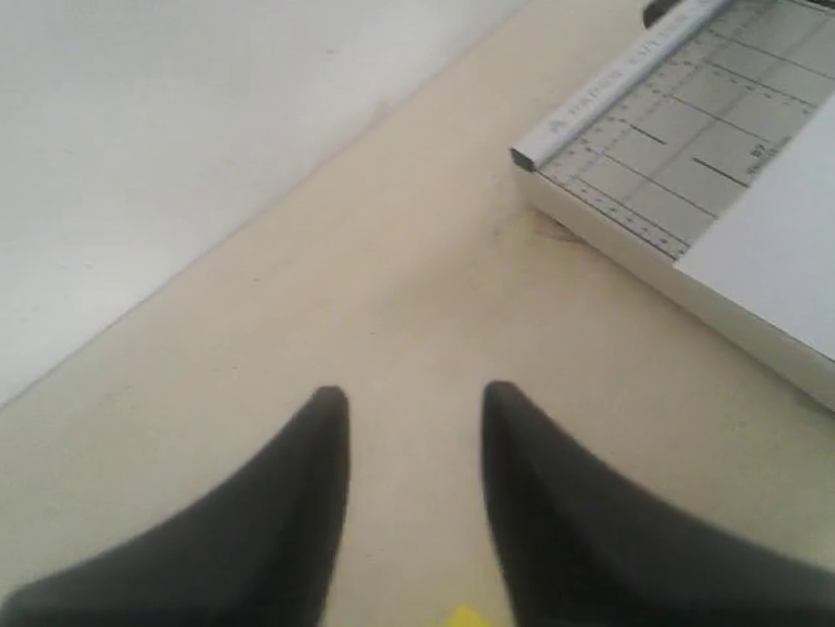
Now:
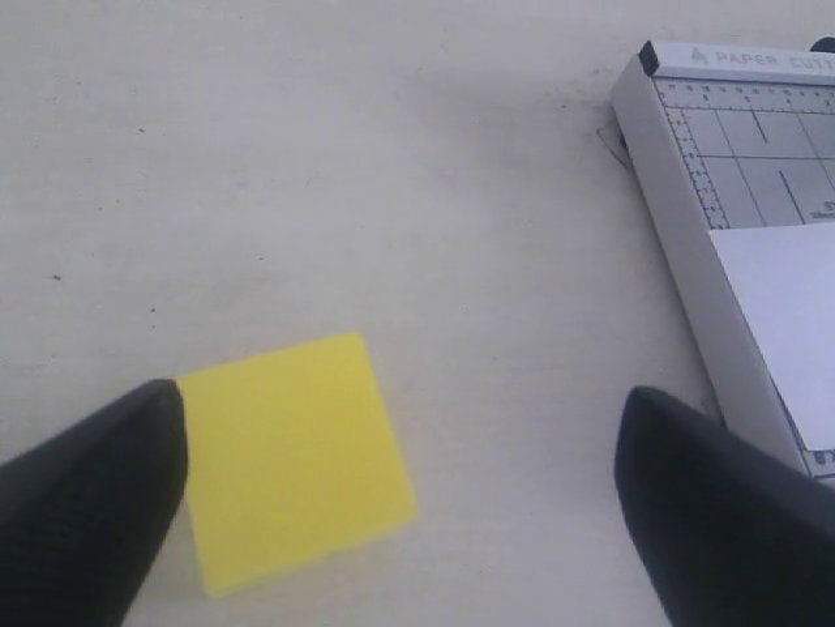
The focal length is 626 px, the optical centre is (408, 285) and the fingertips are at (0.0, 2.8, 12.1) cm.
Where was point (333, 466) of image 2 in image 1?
out of view
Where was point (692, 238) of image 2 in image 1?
[669, 275]
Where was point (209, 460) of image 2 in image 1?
out of view
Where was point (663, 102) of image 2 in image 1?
[559, 183]
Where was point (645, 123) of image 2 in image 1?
[560, 206]
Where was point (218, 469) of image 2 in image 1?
out of view
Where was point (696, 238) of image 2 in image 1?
[671, 274]
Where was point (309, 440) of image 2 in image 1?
out of view
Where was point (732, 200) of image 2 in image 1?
[673, 219]
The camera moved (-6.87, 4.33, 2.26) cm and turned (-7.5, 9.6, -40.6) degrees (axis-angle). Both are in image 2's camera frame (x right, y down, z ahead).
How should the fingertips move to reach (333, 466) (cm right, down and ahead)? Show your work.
Match in image 1: out of view, so can't triangulate
Depth by eye ≈ 18.4 cm
Right of the camera = (x − centre x) × depth / focal length = (333 − 408) × 18.4 / 626 = -2.2 cm
Down from the camera = (y − centre y) × depth / focal length = (466 − 285) × 18.4 / 626 = 5.3 cm
From the fingertips = (right, down, depth) − fingertips = (-2.2, 5.3, 18.4) − (0.0, 2.8, 12.1) = (-2.2, 2.5, 6.3) cm
Is that point where the fingertips would close? no
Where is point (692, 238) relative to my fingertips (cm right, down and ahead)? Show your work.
Match in image 1: (669, 275)
Lens distortion: small
Without the rotation = (669, 275) rotated by (7.5, -9.6, 40.6) degrees = (534, 330)
Shift in x = 534 − 692 = -158 px
Pixels from centre = 534 − 408 = 126 px
Depth = (focal length × move right − pixels from centre × move ahead) / shift = (626 × (-6.87) − 126 × 2.26) / (-158) = (-4300.62 − 284.76) / (-158) = -4585.38 / (-158) = 29.0 cm
Right of the camera ≈ 13.0 cm
Down from the camera ≈ -2.1 cm
From the fingertips = (right, down, depth) − fingertips = (13.0, -2.1, 29.0) − (0.0, 2.8, 12.1) = (13.0, -4.9, 16.9) cm
Is that point where the fingertips would close? no
